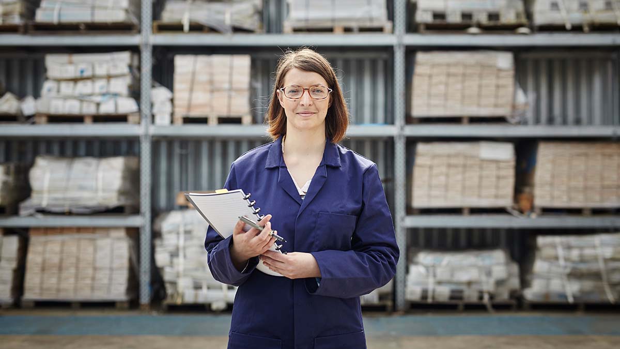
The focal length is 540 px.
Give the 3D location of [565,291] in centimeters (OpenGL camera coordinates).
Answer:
(334, -153, -702)

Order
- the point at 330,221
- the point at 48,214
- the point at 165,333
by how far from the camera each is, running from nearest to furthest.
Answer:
the point at 330,221
the point at 165,333
the point at 48,214

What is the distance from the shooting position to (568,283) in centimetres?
702

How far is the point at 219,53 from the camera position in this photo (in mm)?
8312

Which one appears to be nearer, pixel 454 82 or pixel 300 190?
pixel 300 190

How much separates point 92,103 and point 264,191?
18.8 feet

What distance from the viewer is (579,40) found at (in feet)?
23.5

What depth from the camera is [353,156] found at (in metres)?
2.39

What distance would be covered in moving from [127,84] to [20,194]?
233 cm

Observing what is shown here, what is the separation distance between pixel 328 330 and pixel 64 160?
6.33 metres

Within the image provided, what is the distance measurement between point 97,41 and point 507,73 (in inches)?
216

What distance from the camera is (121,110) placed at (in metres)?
7.21

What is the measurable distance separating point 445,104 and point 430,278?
2325 millimetres

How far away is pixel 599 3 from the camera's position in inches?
286

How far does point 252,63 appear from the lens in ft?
27.0

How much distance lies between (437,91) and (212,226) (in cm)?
546

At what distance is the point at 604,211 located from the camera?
25.3ft

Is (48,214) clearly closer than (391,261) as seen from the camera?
No

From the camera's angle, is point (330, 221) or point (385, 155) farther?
point (385, 155)

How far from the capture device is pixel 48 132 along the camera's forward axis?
23.5ft

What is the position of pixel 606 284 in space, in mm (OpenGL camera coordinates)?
(3868, -1434, -7004)

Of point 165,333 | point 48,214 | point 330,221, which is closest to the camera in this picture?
point 330,221

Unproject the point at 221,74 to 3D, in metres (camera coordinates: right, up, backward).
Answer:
(-1.18, 1.33, -7.17)
